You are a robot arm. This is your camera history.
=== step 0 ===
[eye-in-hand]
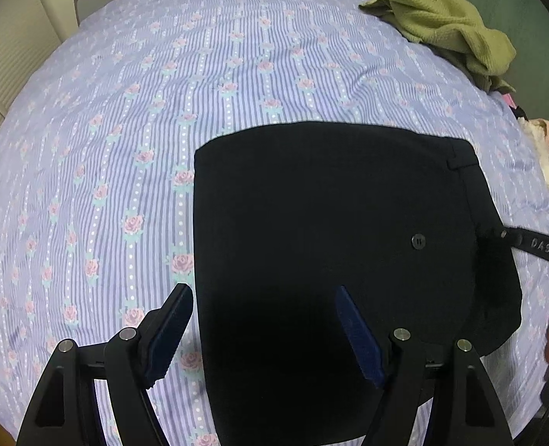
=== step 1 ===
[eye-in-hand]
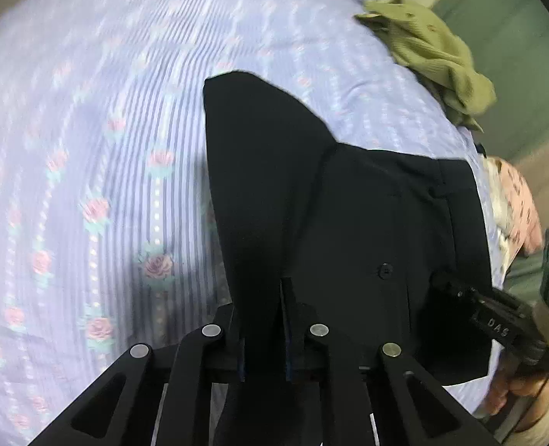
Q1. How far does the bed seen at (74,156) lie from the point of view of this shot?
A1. 147mm.

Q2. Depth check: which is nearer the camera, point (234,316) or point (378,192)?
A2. Point (234,316).

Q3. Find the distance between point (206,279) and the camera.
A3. 168mm.

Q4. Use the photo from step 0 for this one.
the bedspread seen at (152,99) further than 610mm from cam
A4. No.

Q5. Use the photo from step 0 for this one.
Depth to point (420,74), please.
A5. 303mm.

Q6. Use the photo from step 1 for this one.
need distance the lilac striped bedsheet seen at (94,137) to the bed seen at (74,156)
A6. 25mm.

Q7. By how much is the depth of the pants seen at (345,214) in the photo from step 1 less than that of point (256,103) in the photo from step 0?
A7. 42mm.

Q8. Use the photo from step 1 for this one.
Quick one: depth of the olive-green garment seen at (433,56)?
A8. 393mm.

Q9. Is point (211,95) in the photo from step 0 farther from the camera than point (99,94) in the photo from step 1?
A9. Yes.

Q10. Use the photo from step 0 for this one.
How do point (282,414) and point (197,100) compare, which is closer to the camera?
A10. Point (282,414).

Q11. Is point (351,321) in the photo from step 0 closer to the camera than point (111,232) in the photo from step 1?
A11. Yes.

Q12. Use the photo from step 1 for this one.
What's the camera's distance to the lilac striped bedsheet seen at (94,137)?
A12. 157mm.

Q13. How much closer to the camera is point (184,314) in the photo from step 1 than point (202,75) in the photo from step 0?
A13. 122mm.

